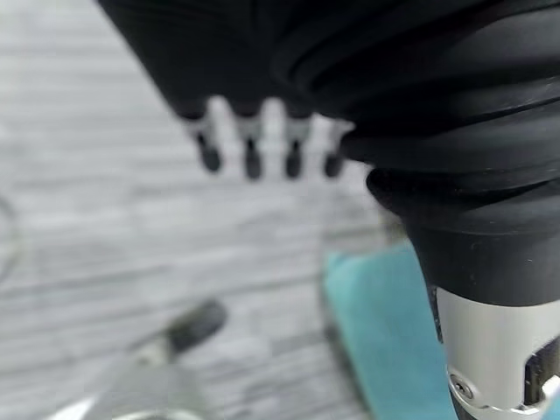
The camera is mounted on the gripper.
1. How far is it from point (502, 373) over to point (302, 298)?
[A] 108cm [B] 520cm [C] 49cm [D] 237cm
C
2. Depth difference? point (52, 298) vs. point (232, 38).
[A] 95cm [B] 64cm [C] 42cm
C
3. I want to know how far point (129, 196) is from the camera.
[A] 81cm [B] 40cm [C] 116cm [D] 57cm
D
4. Measured from the camera, is point (502, 373) farther than point (196, 299)?
[A] No [B] Yes
A
